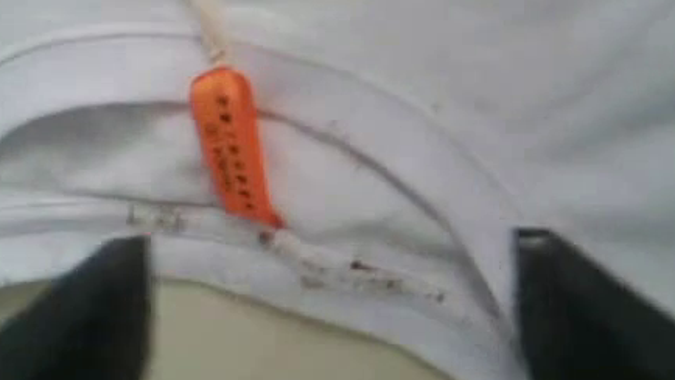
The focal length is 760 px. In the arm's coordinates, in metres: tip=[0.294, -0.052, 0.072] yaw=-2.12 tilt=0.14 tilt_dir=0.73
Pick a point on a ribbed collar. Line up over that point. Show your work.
Ribbed collar: pixel (356, 97)
Where the gripper would land: (372, 100)
Gap right in the image ≈ -0.004 m
Gap up in the image ≈ 0.001 m
Image right, in the arm's axes = (cos(yaw), sin(yaw)) = (cos(-2.12), sin(-2.12)) = (-0.522, -0.853)
Image up, in the arm's axes = (-sin(yaw), cos(yaw)) = (0.853, -0.522)
Move = gap right · image right + gap up · image up = -0.004 · (-0.522, -0.853) + 0.001 · (0.853, -0.522) = (0.003, 0.003) m
Target = tip + move = (0.294, -0.052) + (0.003, 0.003) = (0.297, -0.049) m
Length of the move = √(0.003² + 0.003²) = 0.004 m
Lined up already (within 0.02 m)? 0.004 < 0.02, so yes
